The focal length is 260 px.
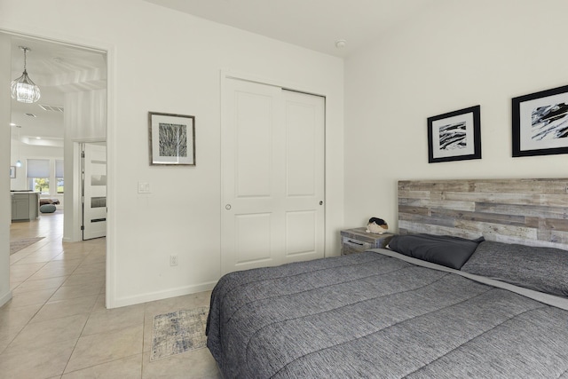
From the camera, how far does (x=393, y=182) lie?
290cm

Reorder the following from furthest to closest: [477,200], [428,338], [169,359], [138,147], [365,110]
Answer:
[365,110] > [138,147] > [477,200] > [169,359] > [428,338]

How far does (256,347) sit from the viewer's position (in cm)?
99

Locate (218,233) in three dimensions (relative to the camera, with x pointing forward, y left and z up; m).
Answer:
(2.86, 0.71, -0.48)

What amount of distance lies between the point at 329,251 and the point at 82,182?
5.00 metres

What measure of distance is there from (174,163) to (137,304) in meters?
1.38

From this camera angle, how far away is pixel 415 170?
267 cm

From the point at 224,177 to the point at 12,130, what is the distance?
31.5 ft

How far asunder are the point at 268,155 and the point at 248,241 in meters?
1.04

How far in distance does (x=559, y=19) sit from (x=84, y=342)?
3.95 metres

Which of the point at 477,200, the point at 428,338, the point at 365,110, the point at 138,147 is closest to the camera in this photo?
the point at 428,338

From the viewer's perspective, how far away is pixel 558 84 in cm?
175

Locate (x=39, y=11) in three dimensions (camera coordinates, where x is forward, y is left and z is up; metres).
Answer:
(2.13, 1.98, 1.43)

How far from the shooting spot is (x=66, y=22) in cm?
221

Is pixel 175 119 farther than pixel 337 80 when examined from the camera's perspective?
No

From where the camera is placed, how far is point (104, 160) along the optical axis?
554 centimetres

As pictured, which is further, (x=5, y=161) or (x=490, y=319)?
(x=5, y=161)

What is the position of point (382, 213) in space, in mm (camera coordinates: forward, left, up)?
(3027, -1127, -275)

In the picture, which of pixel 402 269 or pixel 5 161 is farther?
pixel 5 161

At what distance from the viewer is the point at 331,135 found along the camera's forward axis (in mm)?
3561

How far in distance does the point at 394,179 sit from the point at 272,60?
1968mm

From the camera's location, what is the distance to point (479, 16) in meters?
2.13

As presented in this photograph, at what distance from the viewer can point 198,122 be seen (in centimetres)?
274
